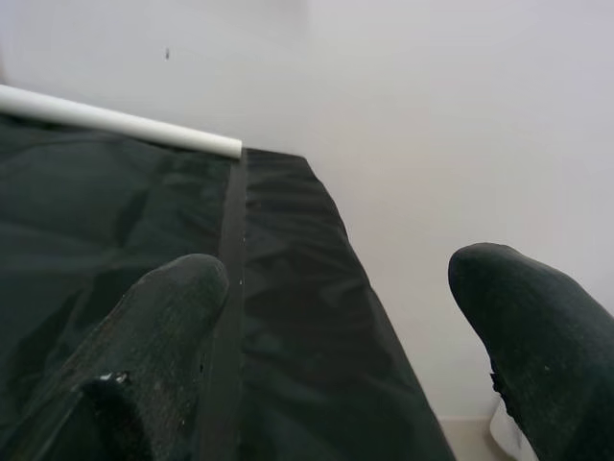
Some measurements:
Q: what is distance of point (121, 372) to the camera
A: Its depth is about 5.8 cm.
Q: Can you tell how far the white leg seen at (126, 121) is from the camera?
A: 44.4 cm or so.
Q: camera to point (166, 127) longer than camera to point (89, 349)?
A: yep
Q: Report the depth value at point (279, 363).
A: I'd say 23.5 cm.
Q: How much distance separates the camera from point (569, 444)?
A: It's roughly 6.3 cm from the lens.
Q: Is point (328, 253) more distant from the camera than 20 cm?
A: yep
Q: How far are the white leg seen at (126, 121) and point (279, 363) from each other?
A: That's roughly 34.9 cm.
